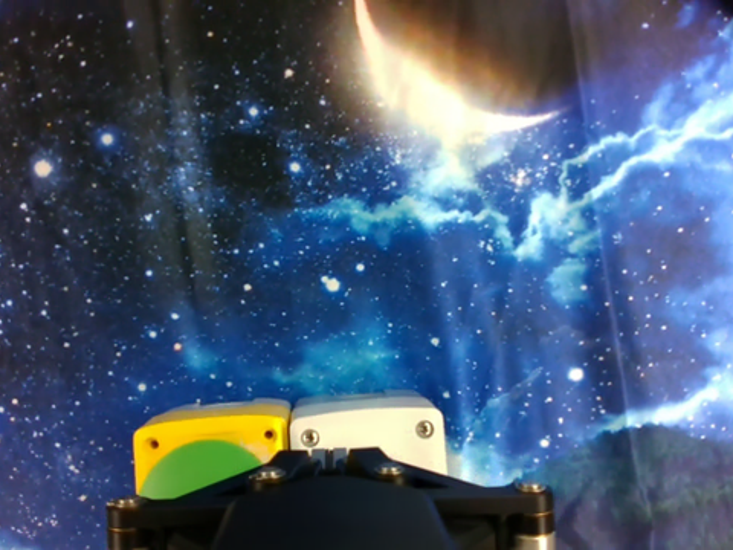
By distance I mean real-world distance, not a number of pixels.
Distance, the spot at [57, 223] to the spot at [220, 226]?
8.9 centimetres
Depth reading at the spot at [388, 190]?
38.7 centimetres
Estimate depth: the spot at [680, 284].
39.7 centimetres
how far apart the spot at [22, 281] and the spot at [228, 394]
12.8 centimetres
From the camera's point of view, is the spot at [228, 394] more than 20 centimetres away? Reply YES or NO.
YES
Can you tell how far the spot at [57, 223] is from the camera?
37.1 centimetres
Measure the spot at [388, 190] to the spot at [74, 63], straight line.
18.7 centimetres
